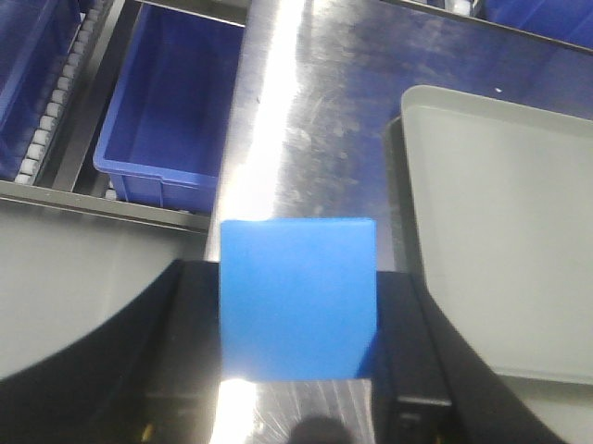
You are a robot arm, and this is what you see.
**Question:** Say the depth of the sky blue block at column 299, row 286. Measure in inches. No need to be exact.
**Answer:** 4 inches

**Question:** How about the sky blue block at column 299, row 286, does it exceed 3 inches across?
**Answer:** No

